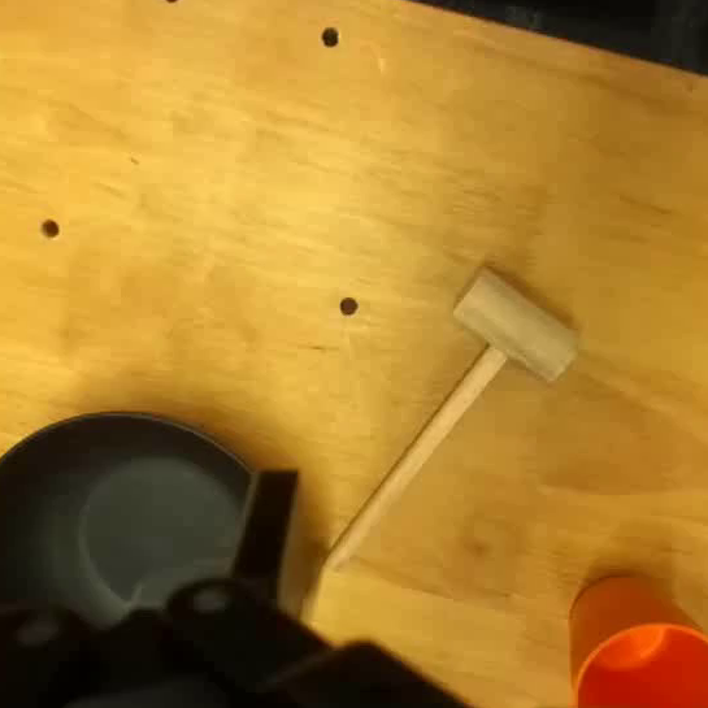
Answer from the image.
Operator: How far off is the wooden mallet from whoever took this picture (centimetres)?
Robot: Approximately 46.7 cm
